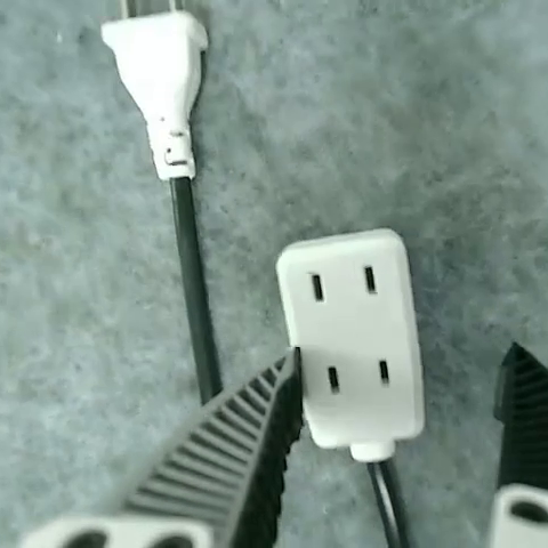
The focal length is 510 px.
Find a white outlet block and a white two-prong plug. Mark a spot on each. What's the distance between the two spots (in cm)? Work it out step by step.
White outlet block: at (349, 338), depth ≈ 12.3 cm
White two-prong plug: at (155, 67), depth ≈ 13.0 cm
Difference in the image plane ≈ 8.3 cm
Depth difference = 13.0 - 12.3 = 0.7 cm
Straight-line distance = √(difference in the image plane² + depth difference²) = √(8.3² + 0.7²) = 8.3 cm
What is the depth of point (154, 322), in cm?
14.3
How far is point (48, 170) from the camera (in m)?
0.144
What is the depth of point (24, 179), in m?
0.144
